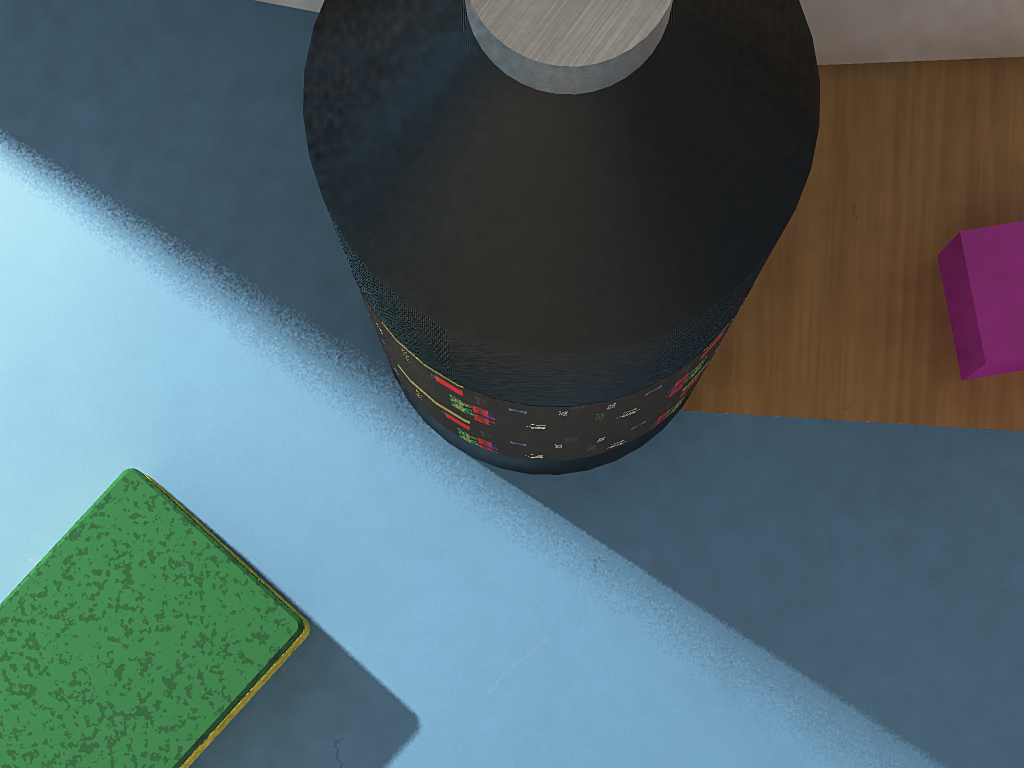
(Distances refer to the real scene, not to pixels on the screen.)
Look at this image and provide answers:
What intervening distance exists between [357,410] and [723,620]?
0.110 metres

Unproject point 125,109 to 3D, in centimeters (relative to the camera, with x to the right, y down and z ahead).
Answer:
(-10.3, -7.3, 65.6)

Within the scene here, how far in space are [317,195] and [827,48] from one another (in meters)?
0.139

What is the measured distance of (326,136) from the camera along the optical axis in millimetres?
410

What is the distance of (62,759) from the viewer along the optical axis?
0.609m

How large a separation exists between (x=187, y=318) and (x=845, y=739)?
20.4 cm

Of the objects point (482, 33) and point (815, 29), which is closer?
point (482, 33)

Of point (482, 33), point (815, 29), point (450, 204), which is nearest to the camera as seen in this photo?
point (482, 33)

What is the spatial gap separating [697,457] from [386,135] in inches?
10.54

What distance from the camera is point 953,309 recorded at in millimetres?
641

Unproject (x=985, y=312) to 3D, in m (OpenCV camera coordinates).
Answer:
(0.118, -0.018, 0.614)

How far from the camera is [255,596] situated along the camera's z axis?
61.4 cm

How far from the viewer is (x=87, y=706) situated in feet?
2.004

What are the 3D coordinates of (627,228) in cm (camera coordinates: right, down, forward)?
(1.8, -2.4, 38.8)

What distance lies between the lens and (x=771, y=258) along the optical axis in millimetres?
650

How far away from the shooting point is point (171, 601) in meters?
0.614

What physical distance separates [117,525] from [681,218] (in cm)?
26.5

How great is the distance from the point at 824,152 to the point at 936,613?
125 millimetres

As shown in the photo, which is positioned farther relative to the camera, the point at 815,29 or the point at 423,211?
the point at 815,29

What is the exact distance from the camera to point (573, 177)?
0.375 meters

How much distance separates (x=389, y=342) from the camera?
52.0cm

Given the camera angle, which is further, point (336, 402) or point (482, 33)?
point (336, 402)

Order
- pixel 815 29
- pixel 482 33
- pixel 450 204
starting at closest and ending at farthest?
pixel 482 33, pixel 450 204, pixel 815 29
